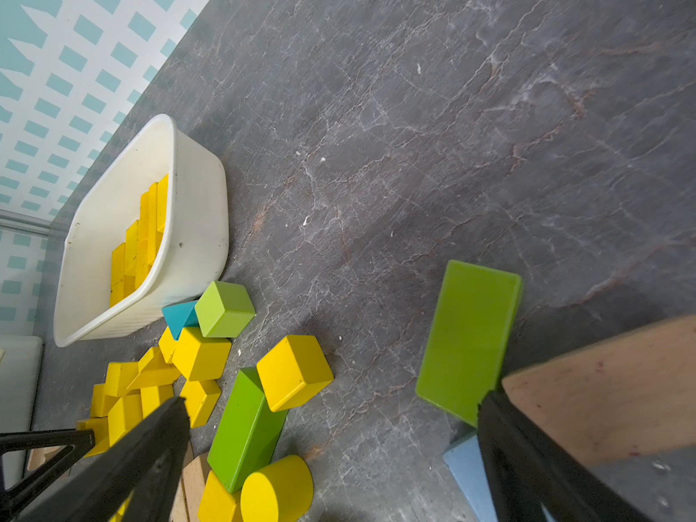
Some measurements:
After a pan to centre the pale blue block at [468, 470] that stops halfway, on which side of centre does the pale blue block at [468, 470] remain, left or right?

right

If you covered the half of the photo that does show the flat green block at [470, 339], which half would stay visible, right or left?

left

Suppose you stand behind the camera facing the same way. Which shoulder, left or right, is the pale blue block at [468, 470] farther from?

left

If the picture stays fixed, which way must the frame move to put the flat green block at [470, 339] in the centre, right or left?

right

